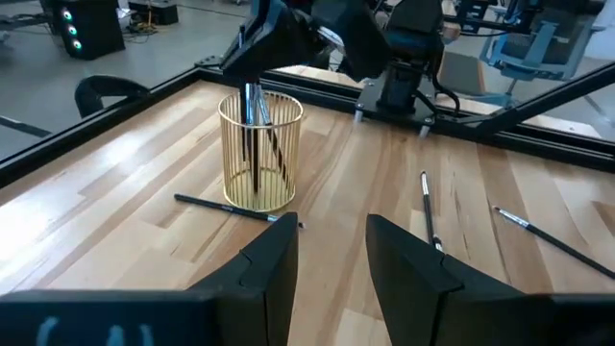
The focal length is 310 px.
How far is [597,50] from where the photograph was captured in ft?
10.356

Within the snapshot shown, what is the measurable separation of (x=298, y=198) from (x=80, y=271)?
208 millimetres

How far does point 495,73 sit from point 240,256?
3.698m

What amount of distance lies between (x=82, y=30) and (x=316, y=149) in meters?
3.258

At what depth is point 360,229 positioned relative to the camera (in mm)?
321

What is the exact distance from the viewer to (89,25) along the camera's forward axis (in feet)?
8.988

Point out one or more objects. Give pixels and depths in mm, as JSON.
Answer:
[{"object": "slim silvery brush", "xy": [252, 106], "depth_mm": 289}]

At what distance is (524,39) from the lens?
2.175 m

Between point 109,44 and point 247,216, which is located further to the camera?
point 109,44

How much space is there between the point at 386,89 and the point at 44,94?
2673 mm

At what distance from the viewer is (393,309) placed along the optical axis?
0.270 ft

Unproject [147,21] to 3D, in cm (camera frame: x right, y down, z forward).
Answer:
(-187.7, -178.2, 357.1)

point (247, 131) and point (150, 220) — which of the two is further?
point (150, 220)

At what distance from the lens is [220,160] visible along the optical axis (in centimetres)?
39.3

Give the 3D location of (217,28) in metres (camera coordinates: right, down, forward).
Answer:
(-1.175, -1.881, 3.956)

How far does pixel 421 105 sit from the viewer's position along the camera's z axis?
20.53 inches

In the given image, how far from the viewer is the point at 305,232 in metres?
0.312

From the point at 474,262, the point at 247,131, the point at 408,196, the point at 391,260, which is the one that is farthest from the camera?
the point at 408,196
